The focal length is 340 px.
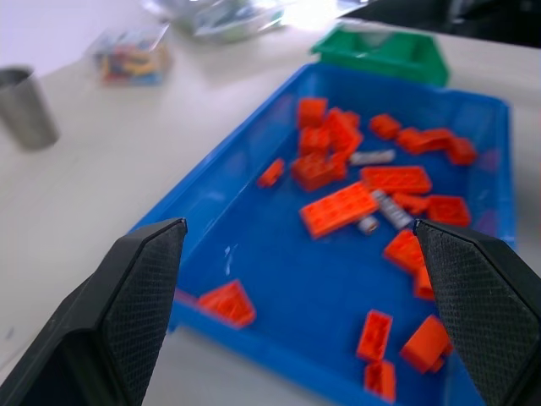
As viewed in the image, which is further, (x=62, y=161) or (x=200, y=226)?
(x=62, y=161)

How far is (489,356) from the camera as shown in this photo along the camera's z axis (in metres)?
0.068

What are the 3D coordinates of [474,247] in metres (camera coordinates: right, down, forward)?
(0.047, 0.009, 0.075)

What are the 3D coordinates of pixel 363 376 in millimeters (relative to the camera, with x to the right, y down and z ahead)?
(60, 109, 212)

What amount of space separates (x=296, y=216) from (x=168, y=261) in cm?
22.7

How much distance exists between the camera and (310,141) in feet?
1.166

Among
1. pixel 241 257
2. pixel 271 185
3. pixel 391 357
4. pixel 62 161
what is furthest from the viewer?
pixel 62 161

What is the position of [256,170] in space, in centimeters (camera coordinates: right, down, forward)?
(-1.3, -3.8, 34.4)

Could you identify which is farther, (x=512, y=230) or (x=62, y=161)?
(x=62, y=161)

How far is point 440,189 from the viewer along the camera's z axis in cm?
32.9

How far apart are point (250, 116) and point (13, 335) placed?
0.256 metres

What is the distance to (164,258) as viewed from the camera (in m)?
0.083

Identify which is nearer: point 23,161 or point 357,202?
point 357,202

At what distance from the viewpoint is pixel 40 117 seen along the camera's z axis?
38.7 cm

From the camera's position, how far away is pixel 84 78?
54.7 cm

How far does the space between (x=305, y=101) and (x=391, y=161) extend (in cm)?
12.2

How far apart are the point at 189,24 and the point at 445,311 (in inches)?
26.68

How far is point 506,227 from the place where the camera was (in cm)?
22.2

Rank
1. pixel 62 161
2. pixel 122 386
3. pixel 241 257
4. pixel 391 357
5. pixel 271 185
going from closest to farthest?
1. pixel 122 386
2. pixel 391 357
3. pixel 241 257
4. pixel 271 185
5. pixel 62 161

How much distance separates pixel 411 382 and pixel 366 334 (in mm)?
38

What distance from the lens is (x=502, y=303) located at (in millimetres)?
64

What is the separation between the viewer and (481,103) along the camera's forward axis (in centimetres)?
35.4

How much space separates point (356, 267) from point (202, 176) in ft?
0.467
